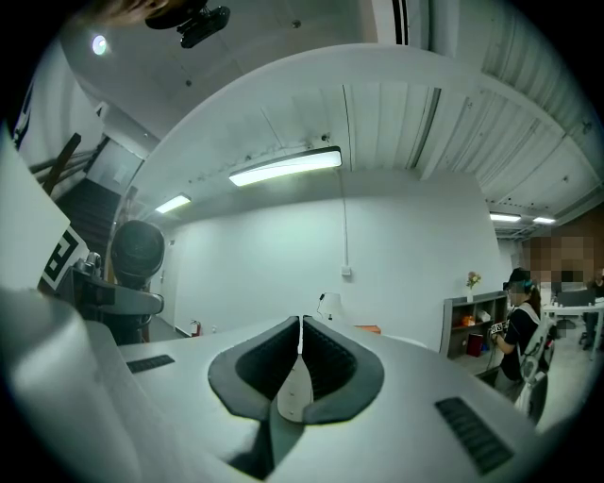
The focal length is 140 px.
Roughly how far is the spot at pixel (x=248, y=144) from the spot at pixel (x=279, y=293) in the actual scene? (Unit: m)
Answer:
1.76 m
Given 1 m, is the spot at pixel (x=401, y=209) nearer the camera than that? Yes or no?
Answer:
no
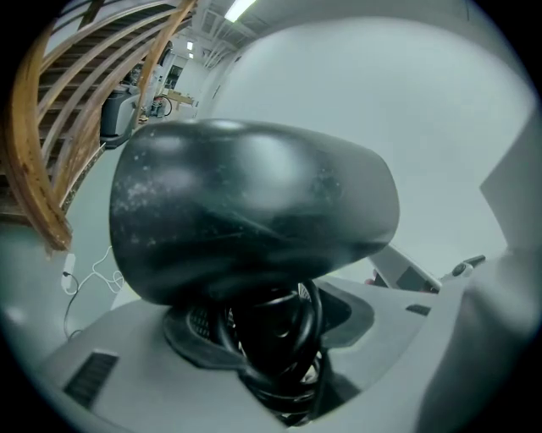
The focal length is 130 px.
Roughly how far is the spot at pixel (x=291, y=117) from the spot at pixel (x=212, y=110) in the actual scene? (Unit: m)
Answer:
2.11 m
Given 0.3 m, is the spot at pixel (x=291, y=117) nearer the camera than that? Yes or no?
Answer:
no
